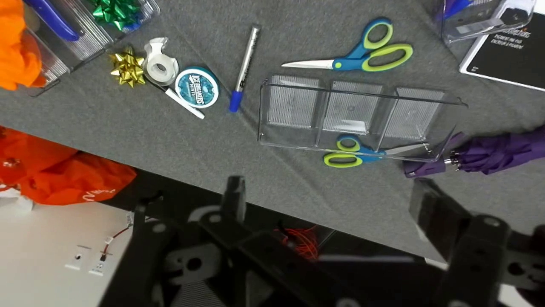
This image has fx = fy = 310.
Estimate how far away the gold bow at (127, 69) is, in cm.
53.6
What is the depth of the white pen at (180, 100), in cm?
57.5
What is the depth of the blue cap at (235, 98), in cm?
60.5
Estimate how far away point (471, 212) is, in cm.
74.3
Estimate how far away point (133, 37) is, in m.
0.531
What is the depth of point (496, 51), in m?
0.483
